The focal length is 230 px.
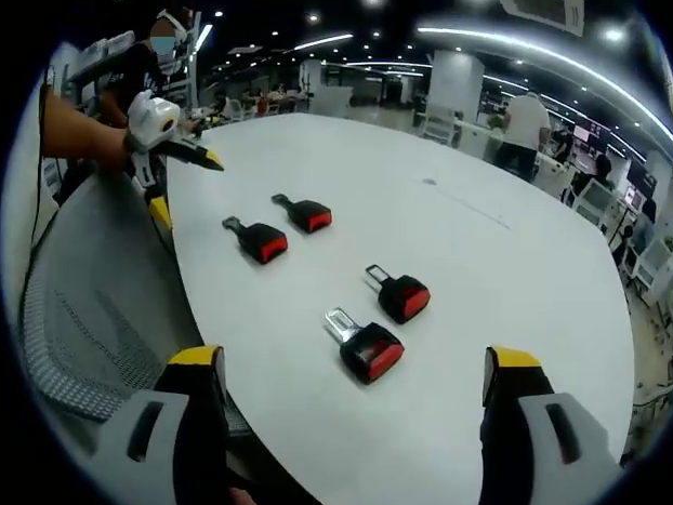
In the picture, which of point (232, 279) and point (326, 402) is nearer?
point (326, 402)

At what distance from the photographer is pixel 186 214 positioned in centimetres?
38.7

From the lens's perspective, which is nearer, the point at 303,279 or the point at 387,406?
the point at 387,406

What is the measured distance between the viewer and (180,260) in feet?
0.973

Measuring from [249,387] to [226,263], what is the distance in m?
0.179

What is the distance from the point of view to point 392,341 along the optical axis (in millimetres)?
204

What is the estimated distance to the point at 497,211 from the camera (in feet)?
1.586

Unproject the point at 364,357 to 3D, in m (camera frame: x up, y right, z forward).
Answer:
(-0.095, 0.024, 0.192)

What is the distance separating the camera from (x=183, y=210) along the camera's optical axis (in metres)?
0.400

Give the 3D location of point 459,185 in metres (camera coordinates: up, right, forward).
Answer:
(0.194, 0.349, 0.571)

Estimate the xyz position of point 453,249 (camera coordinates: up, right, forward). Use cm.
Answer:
(0.6, 19.7, 35.2)

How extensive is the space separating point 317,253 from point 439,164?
60.3cm

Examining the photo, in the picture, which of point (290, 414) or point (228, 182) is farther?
point (228, 182)

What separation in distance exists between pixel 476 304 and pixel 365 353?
0.181 meters

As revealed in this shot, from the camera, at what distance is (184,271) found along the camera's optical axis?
28.1 cm

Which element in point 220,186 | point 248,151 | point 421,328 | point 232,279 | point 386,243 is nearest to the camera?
point 421,328

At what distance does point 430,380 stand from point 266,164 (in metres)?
0.595

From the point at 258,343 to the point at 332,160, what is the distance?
0.527m

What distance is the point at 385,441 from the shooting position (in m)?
0.147

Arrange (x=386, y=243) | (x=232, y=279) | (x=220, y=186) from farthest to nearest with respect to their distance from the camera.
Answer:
(x=220, y=186)
(x=386, y=243)
(x=232, y=279)

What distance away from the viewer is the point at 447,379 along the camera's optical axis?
19.2 centimetres

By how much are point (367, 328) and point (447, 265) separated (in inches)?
7.15

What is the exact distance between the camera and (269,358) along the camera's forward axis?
0.206 meters
